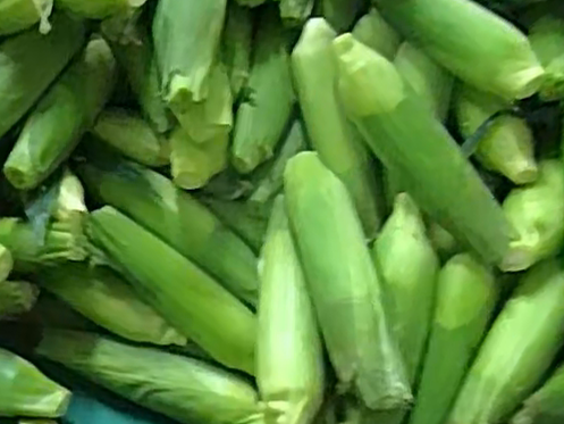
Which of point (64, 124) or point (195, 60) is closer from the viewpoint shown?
point (195, 60)

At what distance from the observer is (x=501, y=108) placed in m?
0.71

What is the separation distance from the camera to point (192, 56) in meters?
0.65

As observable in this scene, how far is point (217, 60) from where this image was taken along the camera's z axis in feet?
2.48

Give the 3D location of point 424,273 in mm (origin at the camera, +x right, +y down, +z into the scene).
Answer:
(119, 51, 690)

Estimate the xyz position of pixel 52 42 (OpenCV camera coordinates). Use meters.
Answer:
(-0.201, -0.149, 0.685)

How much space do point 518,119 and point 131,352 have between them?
0.40 m

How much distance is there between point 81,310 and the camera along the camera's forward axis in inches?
29.37

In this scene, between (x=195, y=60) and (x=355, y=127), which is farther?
(x=355, y=127)

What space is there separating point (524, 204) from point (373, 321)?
0.594 feet

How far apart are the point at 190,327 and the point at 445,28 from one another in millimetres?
341

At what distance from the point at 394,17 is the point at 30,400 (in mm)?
476

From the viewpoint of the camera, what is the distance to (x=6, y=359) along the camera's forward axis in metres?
0.70

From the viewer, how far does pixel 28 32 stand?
0.69 meters

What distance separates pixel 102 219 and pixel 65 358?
0.14m

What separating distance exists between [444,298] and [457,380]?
67 millimetres

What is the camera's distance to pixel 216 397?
0.70 metres

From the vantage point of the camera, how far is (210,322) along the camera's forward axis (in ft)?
2.28

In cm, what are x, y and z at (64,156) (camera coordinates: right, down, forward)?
(-20.3, -5.2, 73.1)

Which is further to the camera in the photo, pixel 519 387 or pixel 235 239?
pixel 235 239

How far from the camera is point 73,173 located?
2.462ft
